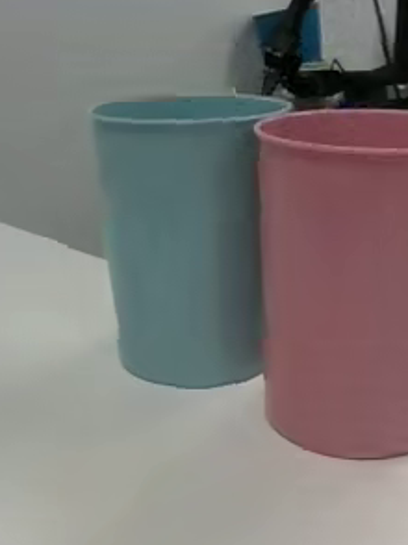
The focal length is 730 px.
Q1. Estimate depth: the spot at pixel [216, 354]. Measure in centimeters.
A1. Roughly 60.5cm.

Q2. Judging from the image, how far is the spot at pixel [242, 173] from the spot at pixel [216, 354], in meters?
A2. Around 0.151m, point to point.

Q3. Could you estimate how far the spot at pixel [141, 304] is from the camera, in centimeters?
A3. Estimated at 60.8cm.

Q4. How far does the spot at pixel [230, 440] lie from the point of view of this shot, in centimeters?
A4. 53.7cm or so.

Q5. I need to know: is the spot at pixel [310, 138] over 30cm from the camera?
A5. Yes.

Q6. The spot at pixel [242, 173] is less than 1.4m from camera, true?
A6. Yes.

